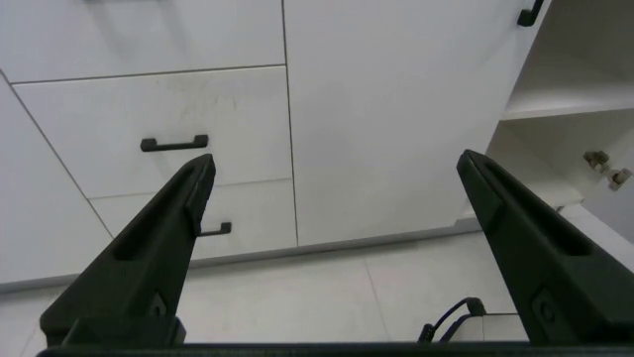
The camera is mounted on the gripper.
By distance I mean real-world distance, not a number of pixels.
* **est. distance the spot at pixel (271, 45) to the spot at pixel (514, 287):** 17.3 inches
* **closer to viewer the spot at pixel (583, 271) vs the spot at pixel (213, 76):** the spot at pixel (583, 271)
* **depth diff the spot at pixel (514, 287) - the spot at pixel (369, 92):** -16.8 inches
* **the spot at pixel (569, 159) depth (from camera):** 33.8 inches
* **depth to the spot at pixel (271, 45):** 17.8 inches
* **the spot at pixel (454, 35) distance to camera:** 19.0 inches
